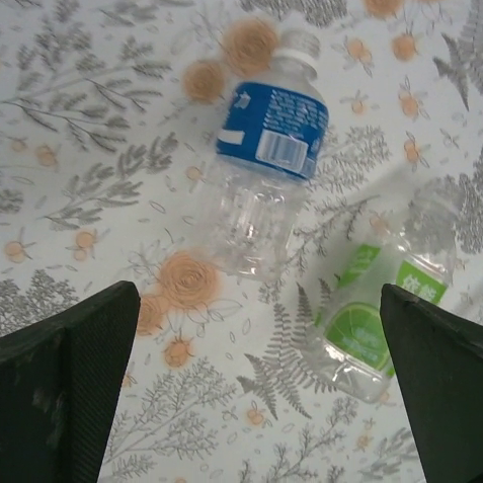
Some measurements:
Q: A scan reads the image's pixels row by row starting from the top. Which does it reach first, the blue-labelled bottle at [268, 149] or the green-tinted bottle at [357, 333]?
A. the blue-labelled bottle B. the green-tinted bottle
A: A
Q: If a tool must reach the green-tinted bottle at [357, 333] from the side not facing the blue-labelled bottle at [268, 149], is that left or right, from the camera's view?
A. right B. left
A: A
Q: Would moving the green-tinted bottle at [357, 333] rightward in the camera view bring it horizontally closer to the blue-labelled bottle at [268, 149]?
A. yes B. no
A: B
